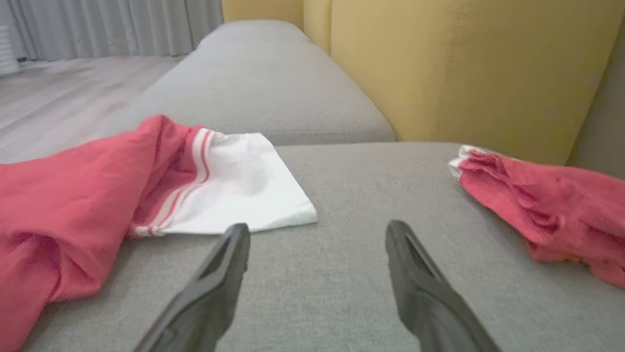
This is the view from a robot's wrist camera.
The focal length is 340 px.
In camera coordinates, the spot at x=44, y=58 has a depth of 3393 millimetres.
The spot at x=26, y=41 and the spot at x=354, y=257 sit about 4347 millimetres from each other.
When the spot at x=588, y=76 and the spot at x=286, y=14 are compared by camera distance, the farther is the spot at x=286, y=14.
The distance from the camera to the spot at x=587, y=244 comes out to 231 millimetres.
